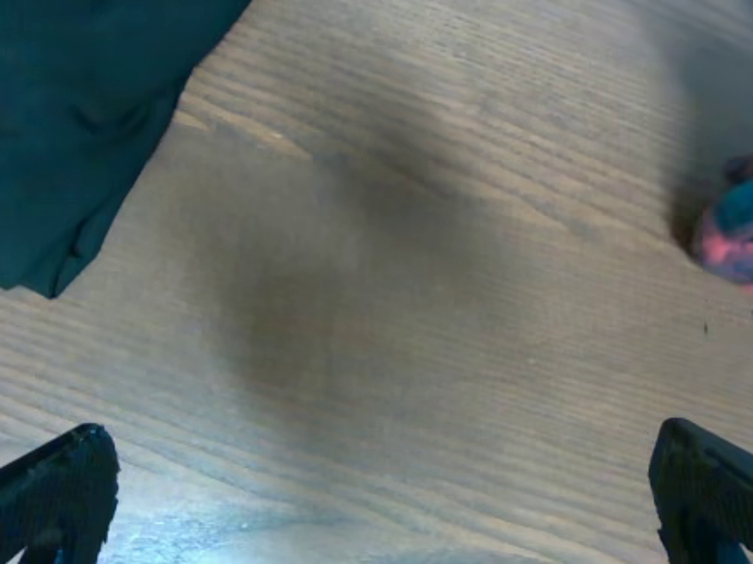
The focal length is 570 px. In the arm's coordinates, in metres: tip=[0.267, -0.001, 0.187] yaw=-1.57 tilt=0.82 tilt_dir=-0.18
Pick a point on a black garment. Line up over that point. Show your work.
Black garment: at (4, 77)
Spot straight below the gripper: (294, 452)
Gap right in the image ≈ -0.152 m
Gap up in the image ≈ 0.168 m
Image right, in the arm's axes = (cos(yaw), sin(yaw)) = (cos(-1.57), sin(-1.57)) = (0.001, -1.000)
Image up, in the arm's axes = (-sin(yaw), cos(yaw)) = (1.000, 0.001)
Move = gap right * image right + gap up * image up = -0.152 * (0.001, -1.000) + 0.168 * (1.000, 0.001) = (0.168, 0.152) m
Target = tip + move = (0.267, -0.001) + (0.168, 0.152) = (0.435, 0.151) m
Length of the move = sqrt(0.168^2 + 0.152^2) = 0.227 m
Lined up already (within 0.02 m)? 0.227 >= 0.02, so no
